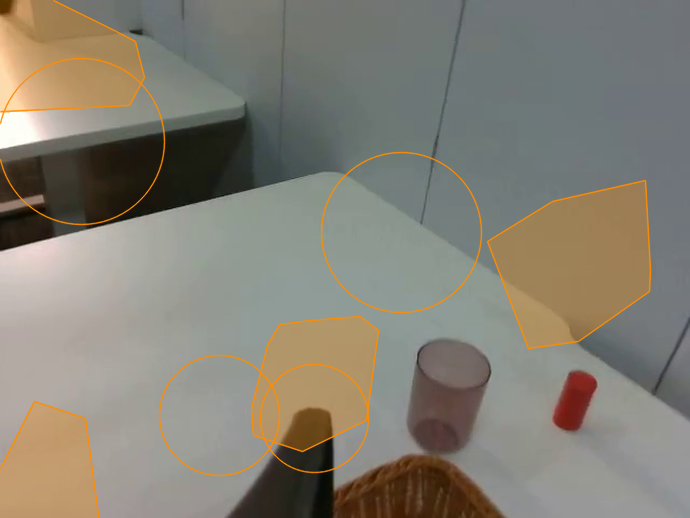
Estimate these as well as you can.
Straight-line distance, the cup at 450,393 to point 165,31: 52 inches.
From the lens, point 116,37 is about 65 inches away.
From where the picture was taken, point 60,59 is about 58 inches away.
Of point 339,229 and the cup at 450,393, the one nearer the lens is the cup at 450,393.
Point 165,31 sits 63 inches from the camera.
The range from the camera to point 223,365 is 28 inches.
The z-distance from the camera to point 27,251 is 34 inches.
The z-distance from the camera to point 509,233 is 35 inches.
